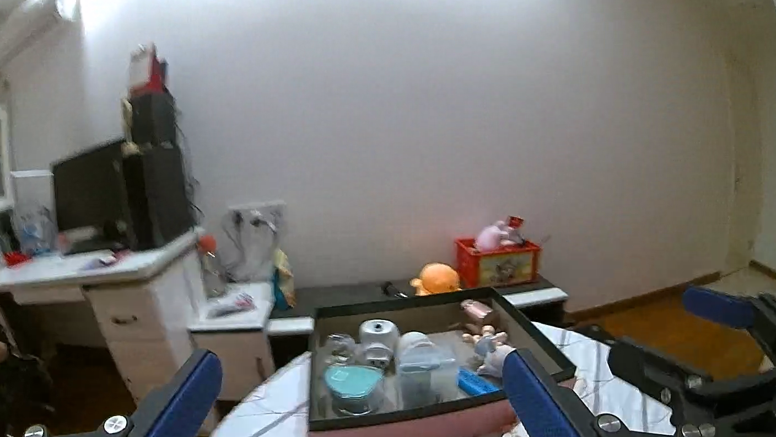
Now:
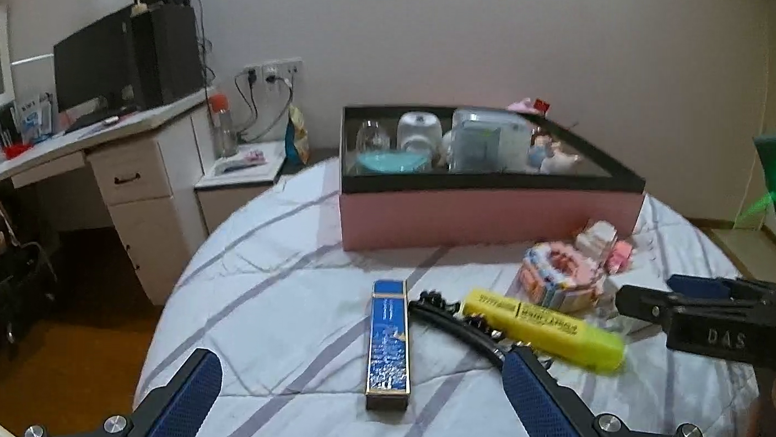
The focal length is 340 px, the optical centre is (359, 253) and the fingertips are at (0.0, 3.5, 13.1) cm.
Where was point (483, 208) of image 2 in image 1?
[419, 430]
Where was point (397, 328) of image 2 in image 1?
out of view
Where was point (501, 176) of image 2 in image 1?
[434, 406]
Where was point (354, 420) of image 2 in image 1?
out of view
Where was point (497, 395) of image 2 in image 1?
out of view
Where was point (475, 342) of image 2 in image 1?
out of view
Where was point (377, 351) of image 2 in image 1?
out of view
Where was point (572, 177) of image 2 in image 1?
[497, 393]
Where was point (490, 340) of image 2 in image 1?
out of view
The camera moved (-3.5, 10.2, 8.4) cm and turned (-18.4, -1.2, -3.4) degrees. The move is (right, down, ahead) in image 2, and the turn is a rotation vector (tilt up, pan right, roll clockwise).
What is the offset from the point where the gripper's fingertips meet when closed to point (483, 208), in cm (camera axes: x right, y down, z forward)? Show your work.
Same point in image 1: (419, 430)
Lens distortion: too large to triangulate
Estimated depth ~ 23.3 cm
Right of the camera ~ 8.9 cm
Down from the camera ~ -3.2 cm
Offset = (right, down, depth) - fingertips = (8.9, -3.2, 23.3) - (0.0, 3.5, 13.1) = (8.9, -6.7, 10.2) cm
Is that point where the fingertips would close? no
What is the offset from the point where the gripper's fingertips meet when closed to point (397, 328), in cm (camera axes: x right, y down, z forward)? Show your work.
Same point in image 1: out of view, so can't triangulate
Estimated depth ~ 16.8 cm
Right of the camera = (x - centre x) * depth / focal length = (397 - 359) * 16.8 / 340 = 1.9 cm
Down from the camera = (y - centre y) * depth / focal length = (328 - 253) * 16.8 / 340 = 3.7 cm
Offset = (right, down, depth) - fingertips = (1.9, 3.7, 16.8) - (0.0, 3.5, 13.1) = (1.9, 0.2, 3.7) cm
Is that point where the fingertips would close? no
